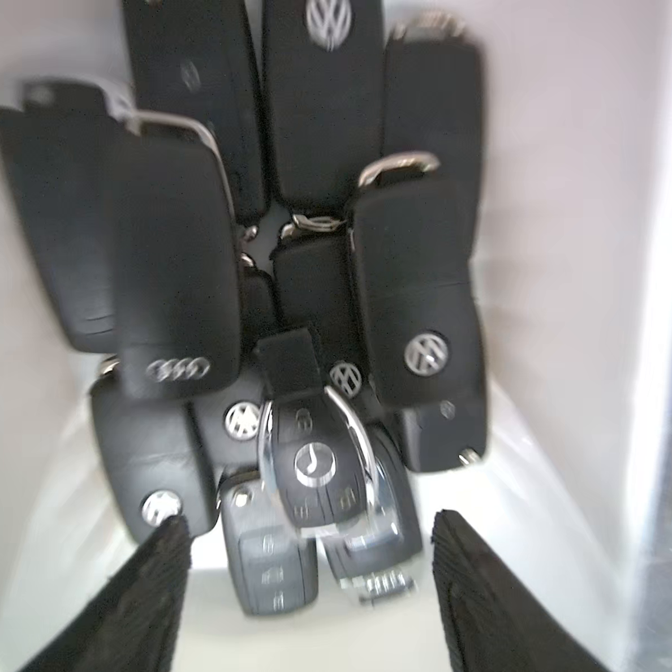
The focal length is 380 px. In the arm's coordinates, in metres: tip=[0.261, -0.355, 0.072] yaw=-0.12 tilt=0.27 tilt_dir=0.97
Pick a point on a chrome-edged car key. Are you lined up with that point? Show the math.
Chrome-edged car key: pixel (314, 465)
Spot straight below the gripper: (298, 466)
Offset right in the picture ≈ 0.006 m
Offset up in the picture ≈ 0.000 m
Picture right, in the arm's axes = (cos(yaw), sin(yaw)) = (cos(-0.12), sin(-0.12)) = (0.993, -0.120)
Picture up, in the arm's axes = (-sin(yaw), cos(yaw)) = (0.120, 0.993)
Move = offset right * picture right + offset up * picture up = 0.006 * (0.993, -0.120) + 0.000 * (0.120, 0.993) = (0.006, -0.001) m
Target = tip + move = (0.261, -0.355) + (0.006, -0.001) = (0.267, -0.356) m
Distance to move = sqrt(0.006^2 + (-0.001)^2) = 0.006 m
Lined up (within 0.02 m)? 0.006 < 0.02, so yes
